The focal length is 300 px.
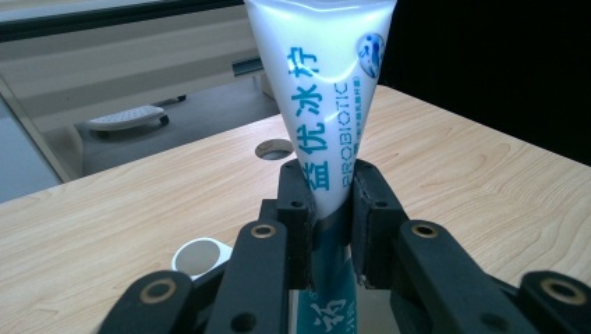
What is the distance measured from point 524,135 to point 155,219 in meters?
1.138

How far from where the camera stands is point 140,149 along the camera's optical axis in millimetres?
1553

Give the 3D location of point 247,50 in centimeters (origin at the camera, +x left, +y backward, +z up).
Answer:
(21.4, -133.5, 51.6)

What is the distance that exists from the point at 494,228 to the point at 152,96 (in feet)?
4.219

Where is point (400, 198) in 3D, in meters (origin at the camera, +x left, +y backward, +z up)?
(-0.101, -0.292, -0.030)

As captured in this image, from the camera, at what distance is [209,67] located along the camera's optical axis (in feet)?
4.229

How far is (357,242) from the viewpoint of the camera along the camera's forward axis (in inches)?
3.42

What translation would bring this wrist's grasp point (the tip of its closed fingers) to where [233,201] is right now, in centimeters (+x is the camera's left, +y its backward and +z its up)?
(7.3, -19.5, -2.7)

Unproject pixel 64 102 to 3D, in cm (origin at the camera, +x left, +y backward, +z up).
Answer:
(84.6, -109.8, 23.8)

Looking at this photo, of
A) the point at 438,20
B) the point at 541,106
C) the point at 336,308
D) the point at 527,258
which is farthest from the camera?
the point at 438,20

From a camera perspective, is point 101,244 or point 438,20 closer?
point 101,244

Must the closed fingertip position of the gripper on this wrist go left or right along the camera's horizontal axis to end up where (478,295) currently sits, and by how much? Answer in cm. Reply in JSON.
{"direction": "right", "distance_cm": 2.2}

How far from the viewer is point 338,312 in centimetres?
9.7

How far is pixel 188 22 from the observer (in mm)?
1171

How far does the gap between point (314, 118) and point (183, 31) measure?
1.291m

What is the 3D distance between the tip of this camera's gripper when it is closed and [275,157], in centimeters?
25.9

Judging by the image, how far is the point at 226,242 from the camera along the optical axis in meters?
0.265

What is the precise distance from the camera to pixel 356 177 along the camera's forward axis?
0.092m

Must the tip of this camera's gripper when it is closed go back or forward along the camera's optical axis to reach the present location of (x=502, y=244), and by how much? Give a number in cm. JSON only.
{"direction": "forward", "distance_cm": 12.7}

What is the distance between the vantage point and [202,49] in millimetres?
1243

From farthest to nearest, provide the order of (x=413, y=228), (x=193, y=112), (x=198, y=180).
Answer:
1. (x=193, y=112)
2. (x=198, y=180)
3. (x=413, y=228)

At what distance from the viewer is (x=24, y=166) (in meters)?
1.088

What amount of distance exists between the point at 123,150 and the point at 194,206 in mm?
1486

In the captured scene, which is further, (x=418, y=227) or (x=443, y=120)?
(x=443, y=120)

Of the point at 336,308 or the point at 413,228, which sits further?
the point at 336,308

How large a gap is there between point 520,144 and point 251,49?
3.942 feet

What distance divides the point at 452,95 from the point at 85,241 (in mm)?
1236
